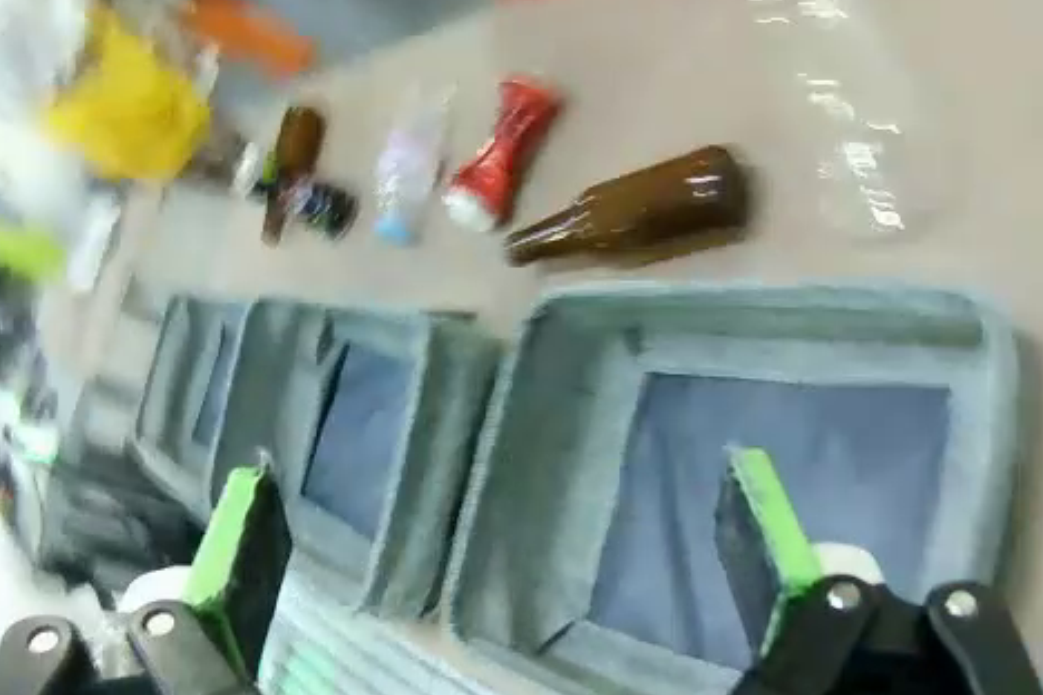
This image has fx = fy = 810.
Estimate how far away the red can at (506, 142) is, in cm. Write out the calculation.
True span ≈ 12.8 cm
Edge pixels: (469, 222), (535, 83)
Apparent span = √((535 - 469)² + (222 - 83)²) = 154 px
Depth = focal length × true span / apparent span = 810 × 12.8 / 154 = 67.3 cm
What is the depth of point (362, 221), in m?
0.88
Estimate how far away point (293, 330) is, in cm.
77.3
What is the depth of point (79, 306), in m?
2.46
